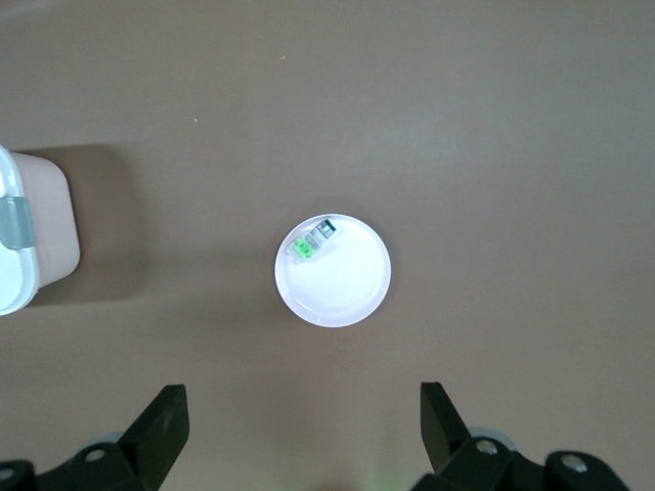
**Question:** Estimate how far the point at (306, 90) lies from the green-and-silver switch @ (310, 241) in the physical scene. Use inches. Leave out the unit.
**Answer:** 9.2

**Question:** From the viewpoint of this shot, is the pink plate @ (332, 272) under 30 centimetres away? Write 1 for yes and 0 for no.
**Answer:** 0

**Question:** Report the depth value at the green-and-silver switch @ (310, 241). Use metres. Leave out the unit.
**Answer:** 0.617

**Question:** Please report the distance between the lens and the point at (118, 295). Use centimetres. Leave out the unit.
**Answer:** 66.8

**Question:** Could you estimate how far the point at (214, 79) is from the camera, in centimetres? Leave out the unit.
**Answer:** 61.1

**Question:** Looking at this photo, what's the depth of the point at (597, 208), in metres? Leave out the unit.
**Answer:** 0.624

